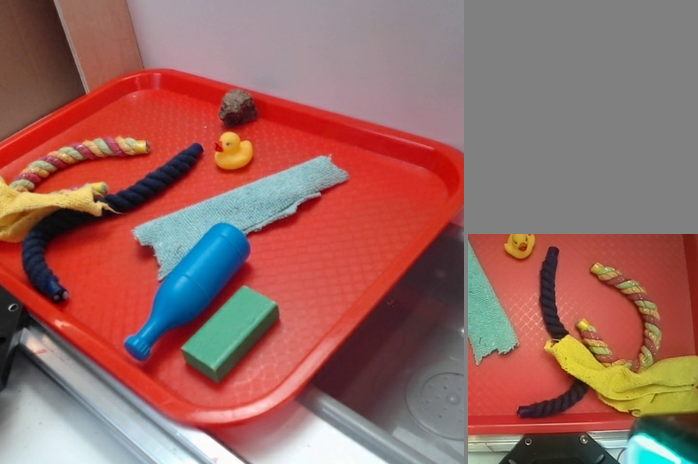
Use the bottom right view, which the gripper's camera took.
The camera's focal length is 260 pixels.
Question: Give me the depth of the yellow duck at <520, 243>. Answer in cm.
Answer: 29.1 cm

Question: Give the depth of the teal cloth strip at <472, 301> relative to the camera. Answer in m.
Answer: 0.277 m

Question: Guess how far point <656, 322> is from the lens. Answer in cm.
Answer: 31.3 cm

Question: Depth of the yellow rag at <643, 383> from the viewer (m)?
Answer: 0.291 m

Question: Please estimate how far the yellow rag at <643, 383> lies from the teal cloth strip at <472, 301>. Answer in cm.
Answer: 21.0 cm

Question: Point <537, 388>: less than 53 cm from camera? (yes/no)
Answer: yes

